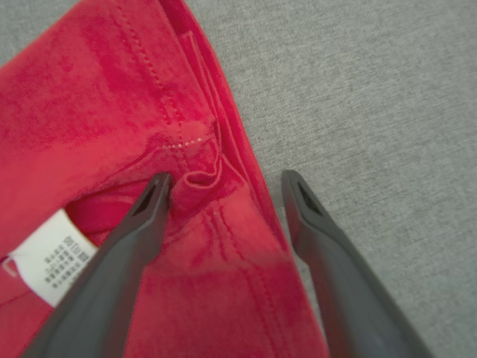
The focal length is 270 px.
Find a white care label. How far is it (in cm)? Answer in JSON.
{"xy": [50, 258], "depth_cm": 8.8}
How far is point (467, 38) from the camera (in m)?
0.12
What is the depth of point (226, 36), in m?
0.12
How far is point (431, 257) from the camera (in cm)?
10.0
